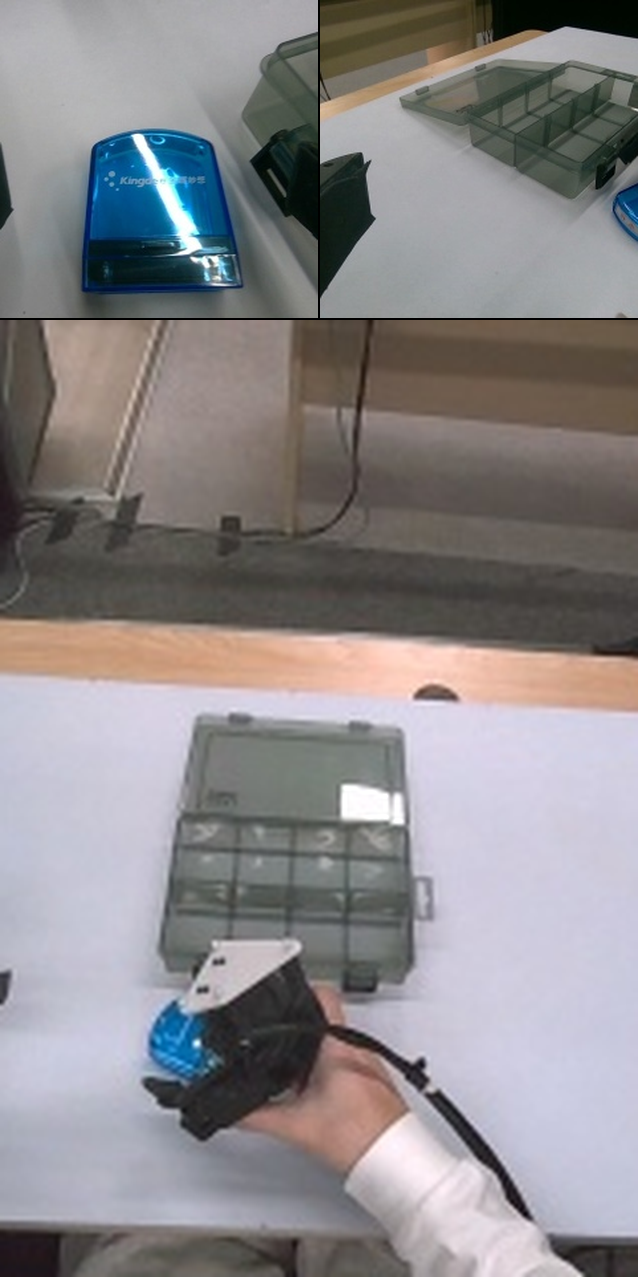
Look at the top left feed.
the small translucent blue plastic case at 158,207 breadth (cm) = 4.8
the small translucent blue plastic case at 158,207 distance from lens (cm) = 9.8
